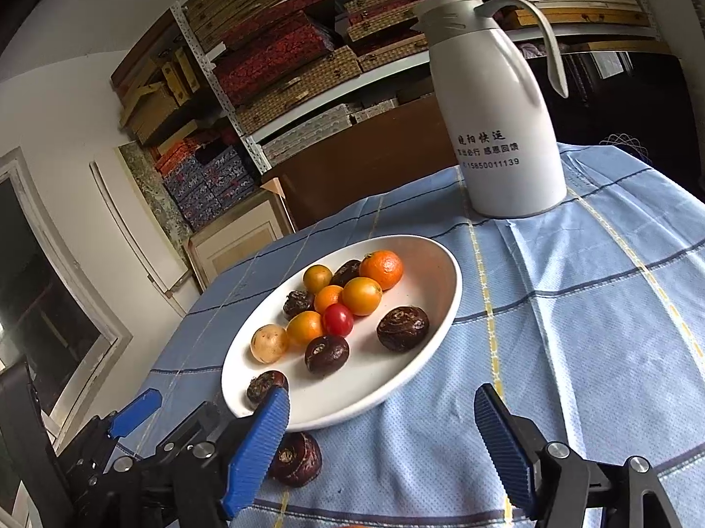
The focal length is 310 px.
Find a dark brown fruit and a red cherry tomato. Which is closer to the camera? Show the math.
Dark brown fruit: at (401, 330), depth: about 23.6 cm
Red cherry tomato: at (337, 319), depth: about 28.1 cm
Depths: 23.6 < 28.1
Closer to the camera: dark brown fruit
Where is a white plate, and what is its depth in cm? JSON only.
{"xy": [374, 370], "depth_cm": 24.5}
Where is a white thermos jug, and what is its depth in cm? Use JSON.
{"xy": [495, 116], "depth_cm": 27.2}
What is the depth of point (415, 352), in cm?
23.8
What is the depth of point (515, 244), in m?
0.296
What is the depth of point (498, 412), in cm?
9.5
